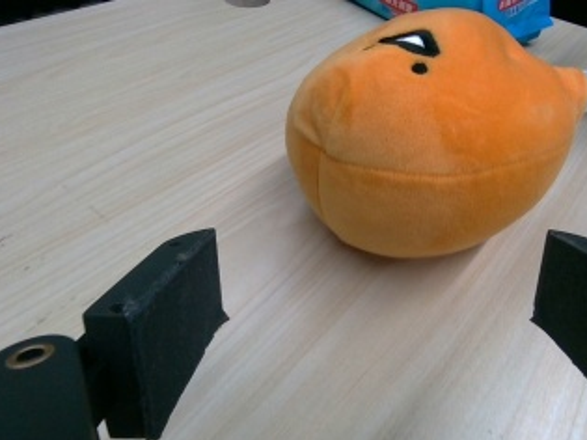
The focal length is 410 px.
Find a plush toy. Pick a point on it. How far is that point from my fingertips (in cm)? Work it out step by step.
Where the fingertips would meet: at (379, 247), depth: about 11.2 cm
Plush toy: at (435, 116), depth: about 14.1 cm
Ahead = object depth - fingertip depth = 14.1 - 11.2 = 2.9 cm
Right of the fingertips: about 2.2 cm
Down from the fingertips: about -4.4 cm
Total distance = sqrt(ahead^2 + right^2 + down^2) = sqrt(2.9^2 + 2.2^2 + (-4.4)^2) = 5.7 cm
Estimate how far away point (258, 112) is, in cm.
29.6
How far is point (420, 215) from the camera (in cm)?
15.4
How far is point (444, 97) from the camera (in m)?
0.142
